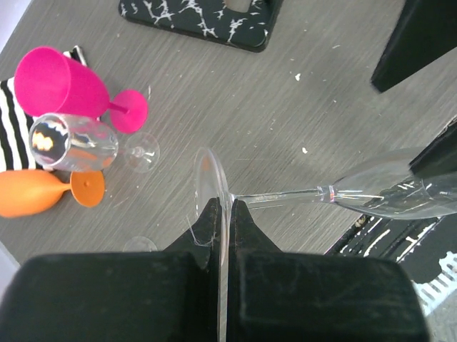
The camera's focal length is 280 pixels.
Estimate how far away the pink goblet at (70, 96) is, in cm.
37.4
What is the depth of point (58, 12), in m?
0.521
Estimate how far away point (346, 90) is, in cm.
38.2
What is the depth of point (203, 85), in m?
0.439
